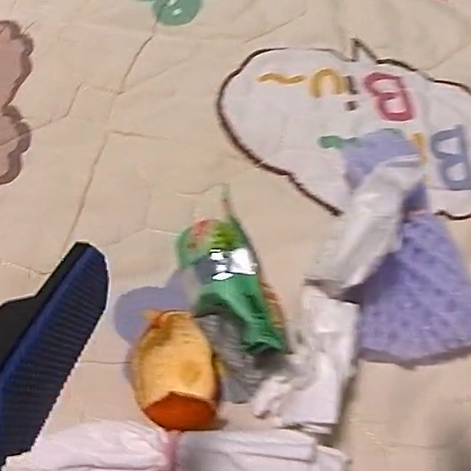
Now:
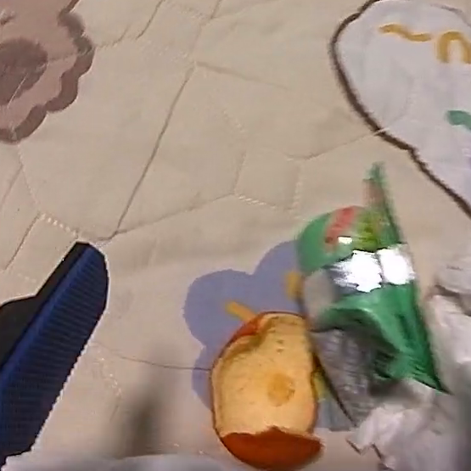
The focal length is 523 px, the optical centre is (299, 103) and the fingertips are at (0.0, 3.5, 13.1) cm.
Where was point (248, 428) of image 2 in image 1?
[158, 398]
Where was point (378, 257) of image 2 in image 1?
[230, 255]
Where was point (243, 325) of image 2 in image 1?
[150, 322]
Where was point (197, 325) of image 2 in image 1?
[123, 330]
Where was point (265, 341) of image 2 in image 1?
[172, 335]
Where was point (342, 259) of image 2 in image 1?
[202, 259]
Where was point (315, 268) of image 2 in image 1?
[186, 269]
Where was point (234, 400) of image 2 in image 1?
[155, 383]
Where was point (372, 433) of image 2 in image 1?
[266, 401]
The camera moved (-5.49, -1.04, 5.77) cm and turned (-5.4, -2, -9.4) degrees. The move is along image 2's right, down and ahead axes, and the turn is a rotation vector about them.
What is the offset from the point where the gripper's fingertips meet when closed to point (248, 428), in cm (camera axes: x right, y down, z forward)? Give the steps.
In image 1: (158, 398)
Lens distortion: large, but it has little effect on this depth
Corrected for the turn = (158, 398) rotated by (5.4, 2, 9.4) degrees = (143, 310)
Parallax in y = 310 - 428 = -118 px
Pixels from centre = 310 - 103 = 207 px
Depth = (focal length * move down - pixels from centre * move ahead) / parallax = (523 * (-1.04) - 207 * 5.77) / (-118) = (-543.92 - 1194.39) / (-118) = -1738.31 / (-118) = 14.7 cm
Right of the camera ~ -1.7 cm
Down from the camera ~ 10.7 cm
From the fingertips = (right, down, depth) - fingertips = (-1.7, 10.7, 14.7) - (0.0, 3.5, 13.1) = (-1.7, 7.2, 1.6) cm
Between the fingers? no
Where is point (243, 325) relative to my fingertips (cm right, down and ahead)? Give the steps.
In image 1: (150, 322)
Lens distortion: too large to triangulate
Depth ~ 17.4 cm
Right of the camera ~ -2.0 cm
Down from the camera ~ 7.9 cm
From the fingertips = (right, down, depth) - fingertips = (-2.0, 7.9, 17.4) - (0.0, 3.5, 13.1) = (-2.0, 4.4, 4.3) cm
Between the fingers? no
